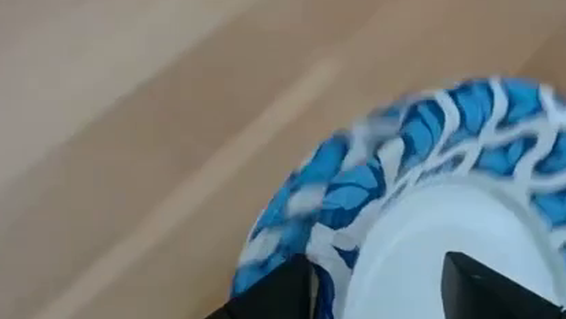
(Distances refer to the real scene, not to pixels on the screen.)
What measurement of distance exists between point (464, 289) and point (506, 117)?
10.4 cm

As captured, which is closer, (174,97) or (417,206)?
(417,206)

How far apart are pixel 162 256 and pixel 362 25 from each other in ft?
0.565

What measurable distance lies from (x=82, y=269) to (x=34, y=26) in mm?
112

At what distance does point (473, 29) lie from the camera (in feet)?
0.952

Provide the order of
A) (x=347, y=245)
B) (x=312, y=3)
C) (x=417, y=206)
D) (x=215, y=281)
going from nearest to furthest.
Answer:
(x=347, y=245) < (x=417, y=206) < (x=215, y=281) < (x=312, y=3)

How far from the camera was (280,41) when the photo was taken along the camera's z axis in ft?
0.818

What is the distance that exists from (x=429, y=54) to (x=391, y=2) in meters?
0.040

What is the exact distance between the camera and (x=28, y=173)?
0.199m

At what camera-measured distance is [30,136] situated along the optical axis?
20.4cm

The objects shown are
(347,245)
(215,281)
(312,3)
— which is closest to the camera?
(347,245)

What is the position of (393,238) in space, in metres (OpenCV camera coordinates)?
(0.041, 0.029, 0.158)

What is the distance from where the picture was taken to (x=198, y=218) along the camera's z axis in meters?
0.210

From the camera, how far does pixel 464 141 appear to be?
15.9 cm

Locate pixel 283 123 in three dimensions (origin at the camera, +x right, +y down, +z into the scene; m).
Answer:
(0.001, -0.018, 0.235)

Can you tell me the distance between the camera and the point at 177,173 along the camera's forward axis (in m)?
0.214

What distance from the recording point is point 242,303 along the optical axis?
0.253 feet

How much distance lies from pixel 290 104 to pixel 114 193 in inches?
3.80

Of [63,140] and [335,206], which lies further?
[63,140]

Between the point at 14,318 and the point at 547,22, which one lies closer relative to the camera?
the point at 14,318

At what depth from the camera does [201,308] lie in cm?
19.8

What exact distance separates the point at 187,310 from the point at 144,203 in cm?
5.1

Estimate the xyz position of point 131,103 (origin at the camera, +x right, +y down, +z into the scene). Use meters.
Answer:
(-0.069, -0.025, 0.219)
